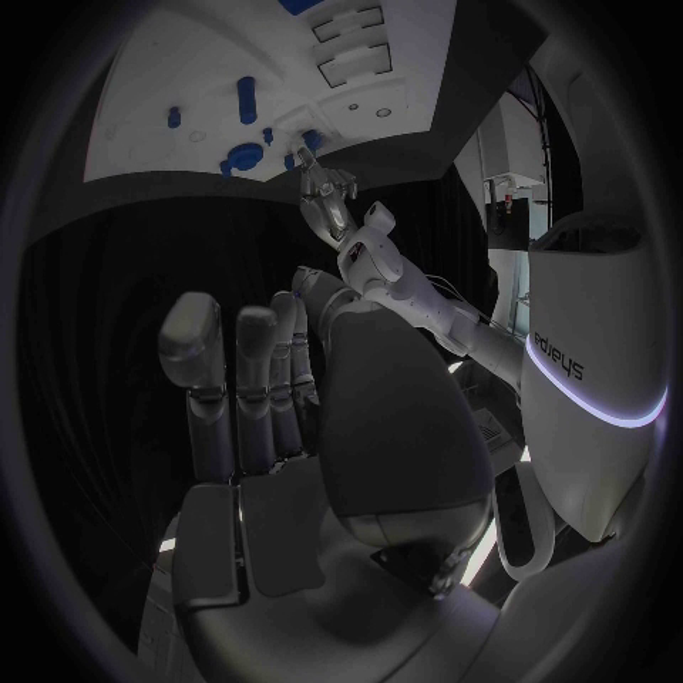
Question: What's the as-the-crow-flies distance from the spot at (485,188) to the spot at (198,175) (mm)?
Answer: About 1861 millimetres.

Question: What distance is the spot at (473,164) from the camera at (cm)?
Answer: About 104.8 centimetres.

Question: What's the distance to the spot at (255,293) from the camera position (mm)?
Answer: About 800 millimetres.

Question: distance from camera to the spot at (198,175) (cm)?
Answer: About 25.6 centimetres.

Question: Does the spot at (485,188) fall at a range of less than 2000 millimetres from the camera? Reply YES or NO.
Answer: YES.

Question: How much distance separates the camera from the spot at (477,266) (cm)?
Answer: About 124.8 centimetres.

